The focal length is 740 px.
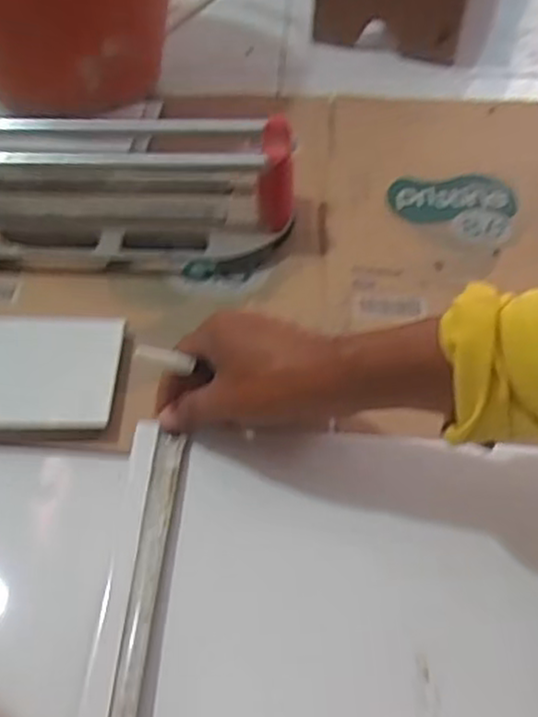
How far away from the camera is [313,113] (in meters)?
0.794

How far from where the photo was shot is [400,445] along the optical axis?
1.705 feet

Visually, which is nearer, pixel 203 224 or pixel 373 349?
pixel 373 349

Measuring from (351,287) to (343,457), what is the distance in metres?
0.167

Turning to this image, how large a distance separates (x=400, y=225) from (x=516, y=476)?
26.1 centimetres

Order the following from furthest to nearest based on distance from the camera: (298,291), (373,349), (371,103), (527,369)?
(371,103) → (298,291) → (373,349) → (527,369)

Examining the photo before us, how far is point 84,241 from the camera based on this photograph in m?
0.637

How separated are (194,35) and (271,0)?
0.149m

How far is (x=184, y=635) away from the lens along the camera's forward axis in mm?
452

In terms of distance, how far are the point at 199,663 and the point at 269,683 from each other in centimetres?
4.4

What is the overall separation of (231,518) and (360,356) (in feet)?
0.447

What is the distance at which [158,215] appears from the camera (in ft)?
2.142

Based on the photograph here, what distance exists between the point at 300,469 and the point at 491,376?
0.167 meters

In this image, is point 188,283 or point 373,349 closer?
point 373,349

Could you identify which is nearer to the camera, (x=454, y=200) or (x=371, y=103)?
(x=454, y=200)

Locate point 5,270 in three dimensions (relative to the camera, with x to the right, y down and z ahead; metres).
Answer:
(-0.228, -0.076, 0.623)

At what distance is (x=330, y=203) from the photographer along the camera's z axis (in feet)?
2.273

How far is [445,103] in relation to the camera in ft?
2.676

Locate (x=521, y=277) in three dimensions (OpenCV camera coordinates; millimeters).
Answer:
(211, -68, 641)

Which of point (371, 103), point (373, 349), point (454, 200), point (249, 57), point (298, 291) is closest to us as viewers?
point (373, 349)

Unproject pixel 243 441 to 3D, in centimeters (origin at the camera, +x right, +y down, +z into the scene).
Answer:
(-1.9, 5.8, 51.5)

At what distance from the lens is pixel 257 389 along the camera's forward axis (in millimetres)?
451

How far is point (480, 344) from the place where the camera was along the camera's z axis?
39.5 cm
